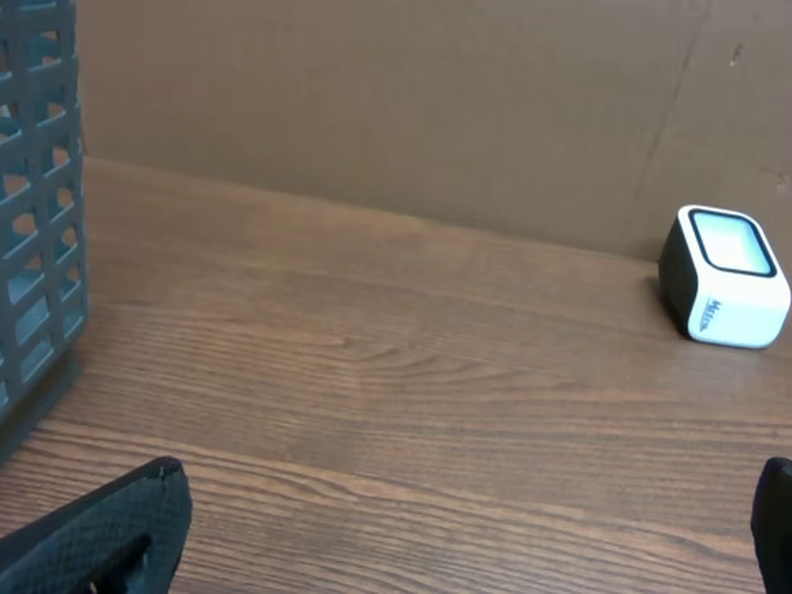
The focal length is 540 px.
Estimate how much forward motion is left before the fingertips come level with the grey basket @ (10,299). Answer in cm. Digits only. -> 13.8
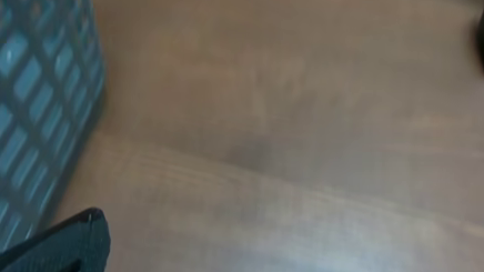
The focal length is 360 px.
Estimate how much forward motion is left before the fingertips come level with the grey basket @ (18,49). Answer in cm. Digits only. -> 12.1
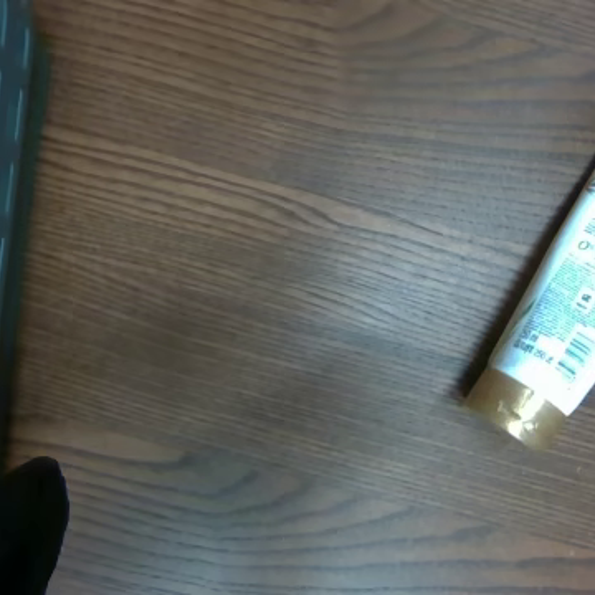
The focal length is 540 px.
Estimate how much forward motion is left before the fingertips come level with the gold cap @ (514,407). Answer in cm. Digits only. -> 14.8
